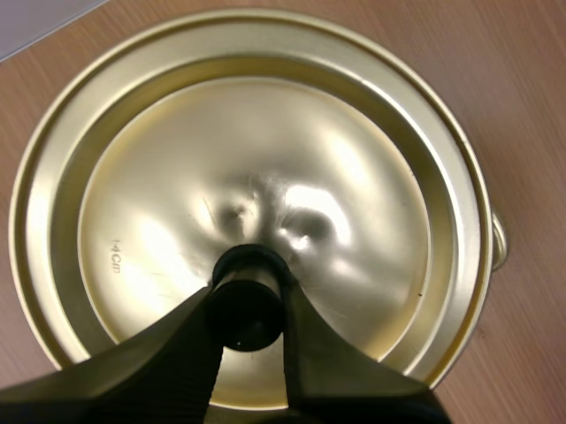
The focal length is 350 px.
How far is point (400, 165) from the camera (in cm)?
15.1
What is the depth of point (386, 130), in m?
0.148
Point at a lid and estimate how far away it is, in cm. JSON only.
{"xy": [228, 128], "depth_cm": 14.7}
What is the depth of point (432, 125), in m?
0.140
